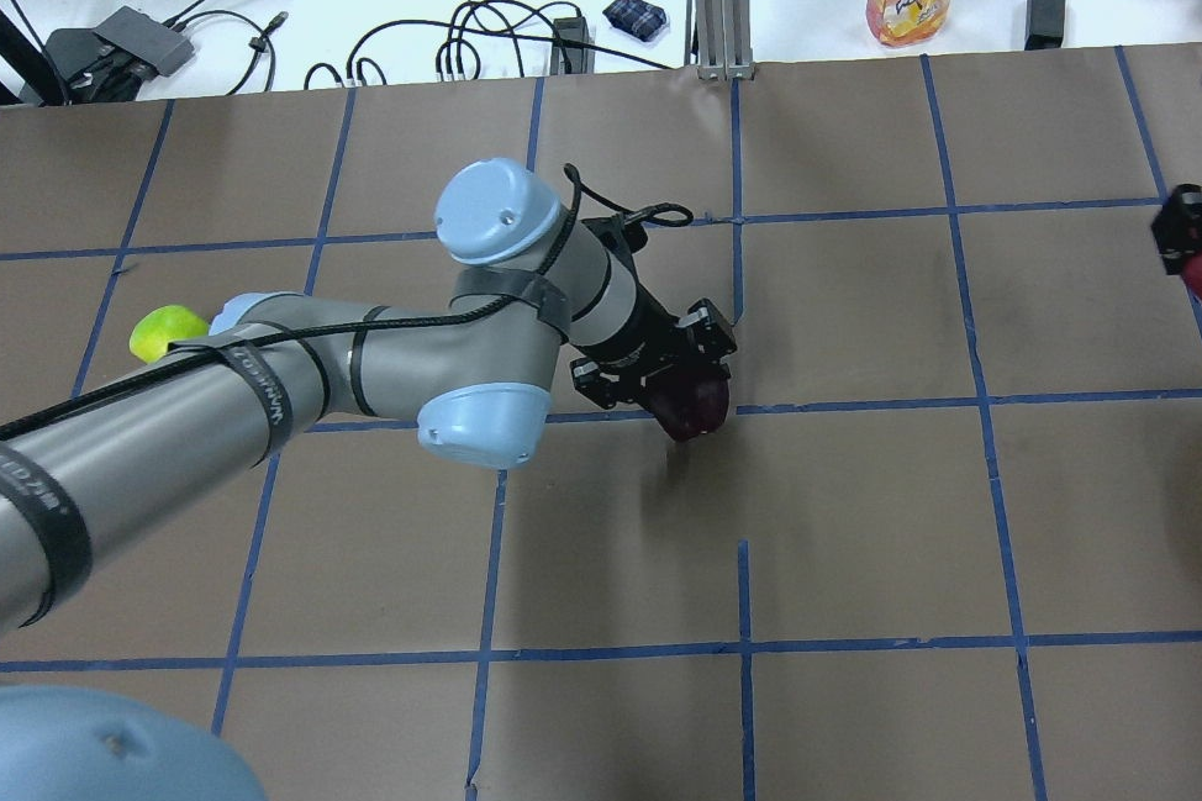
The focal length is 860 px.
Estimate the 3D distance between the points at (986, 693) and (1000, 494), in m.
0.19
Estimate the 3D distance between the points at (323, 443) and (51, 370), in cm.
33.7
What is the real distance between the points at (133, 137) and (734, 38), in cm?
76.9
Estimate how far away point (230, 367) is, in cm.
47.3
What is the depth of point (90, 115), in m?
1.11
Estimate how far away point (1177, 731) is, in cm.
74.0
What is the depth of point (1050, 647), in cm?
77.2
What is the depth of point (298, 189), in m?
1.04
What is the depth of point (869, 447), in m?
0.86
